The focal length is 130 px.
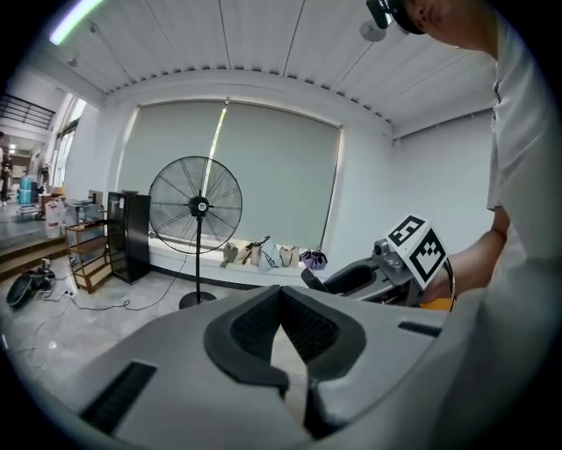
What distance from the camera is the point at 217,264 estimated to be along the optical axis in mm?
1548

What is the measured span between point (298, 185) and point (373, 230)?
1.365m

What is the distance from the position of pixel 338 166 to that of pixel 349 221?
2.699 feet

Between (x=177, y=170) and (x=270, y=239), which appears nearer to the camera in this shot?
(x=177, y=170)

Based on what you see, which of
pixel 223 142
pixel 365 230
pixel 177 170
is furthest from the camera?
pixel 365 230

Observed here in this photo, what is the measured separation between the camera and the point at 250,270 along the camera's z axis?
1.618m

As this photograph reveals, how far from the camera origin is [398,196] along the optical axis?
5.957ft

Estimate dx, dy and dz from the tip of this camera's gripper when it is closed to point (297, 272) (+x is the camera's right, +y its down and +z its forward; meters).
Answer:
(0.239, 0.681, 1.619)

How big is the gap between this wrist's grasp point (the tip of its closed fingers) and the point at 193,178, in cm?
115.9

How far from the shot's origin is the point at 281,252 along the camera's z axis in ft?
5.522

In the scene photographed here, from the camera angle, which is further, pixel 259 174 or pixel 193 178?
pixel 259 174

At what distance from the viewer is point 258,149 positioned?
5.485 ft

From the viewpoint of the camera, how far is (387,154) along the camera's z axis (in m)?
1.743

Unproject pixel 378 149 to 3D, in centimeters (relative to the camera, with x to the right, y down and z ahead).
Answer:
(161.1, -113.6, 171.4)

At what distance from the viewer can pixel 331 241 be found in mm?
1751

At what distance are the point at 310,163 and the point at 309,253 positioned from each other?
132.1cm

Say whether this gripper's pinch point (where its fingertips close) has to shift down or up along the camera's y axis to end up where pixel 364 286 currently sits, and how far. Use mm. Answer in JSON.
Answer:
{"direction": "down", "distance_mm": 40}

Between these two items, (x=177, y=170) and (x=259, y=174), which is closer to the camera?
(x=177, y=170)

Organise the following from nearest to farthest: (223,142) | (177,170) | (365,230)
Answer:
(177,170) → (223,142) → (365,230)

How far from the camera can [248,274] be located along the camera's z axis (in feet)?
5.366

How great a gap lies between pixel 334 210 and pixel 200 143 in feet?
6.937

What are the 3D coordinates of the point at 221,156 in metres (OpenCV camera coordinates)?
(-0.778, -0.859, 1.610)

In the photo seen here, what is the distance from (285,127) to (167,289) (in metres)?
2.677

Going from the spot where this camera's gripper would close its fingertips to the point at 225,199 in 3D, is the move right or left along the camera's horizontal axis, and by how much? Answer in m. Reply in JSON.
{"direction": "left", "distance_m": 0.460}

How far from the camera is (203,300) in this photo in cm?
121.4

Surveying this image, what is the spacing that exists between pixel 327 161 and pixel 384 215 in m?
1.256

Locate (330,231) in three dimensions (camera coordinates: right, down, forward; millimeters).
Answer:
(730, 173, 1803)
